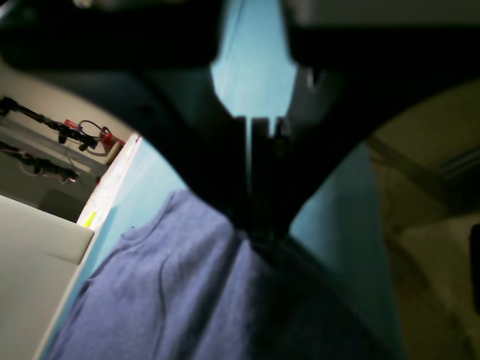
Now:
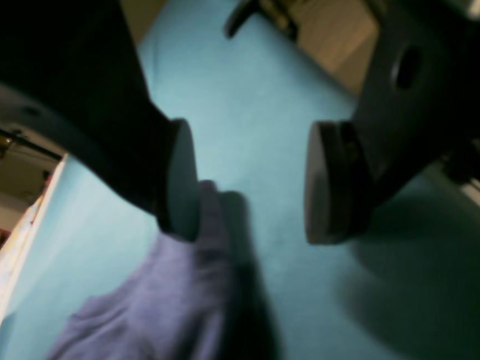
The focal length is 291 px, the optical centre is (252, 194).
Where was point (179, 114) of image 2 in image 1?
[235, 74]
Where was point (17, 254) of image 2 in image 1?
[126, 164]
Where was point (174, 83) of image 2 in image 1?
[242, 39]
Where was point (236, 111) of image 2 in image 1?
[265, 84]
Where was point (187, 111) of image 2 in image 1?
[240, 72]
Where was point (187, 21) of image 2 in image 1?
out of view
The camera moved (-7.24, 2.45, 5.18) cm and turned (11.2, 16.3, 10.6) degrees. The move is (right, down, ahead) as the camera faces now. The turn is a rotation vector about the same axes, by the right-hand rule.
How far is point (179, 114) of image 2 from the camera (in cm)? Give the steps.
In image 1: (235, 74)
Lens distortion: small
Corrected for the turn = (235, 74) rotated by (-11.2, -16.3, -10.6) degrees = (135, 143)
Parallax in x = 135 − 179 = -44 px
Pixels from centre = 135 − 252 = -117 px
Depth = (focal length × move right − pixels from centre × move ahead) ÷ parallax = (291 × (-7.24) − (-117) × 5.18) ÷ (-44) = (-2106.84 − (-606.06)) ÷ (-44) = -1500.78 ÷ (-44) = 34.1 cm
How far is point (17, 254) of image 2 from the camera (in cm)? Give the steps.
In image 1: (126, 164)
Lens distortion: too large to triangulate
Depth by eye ≈ 75.3 cm
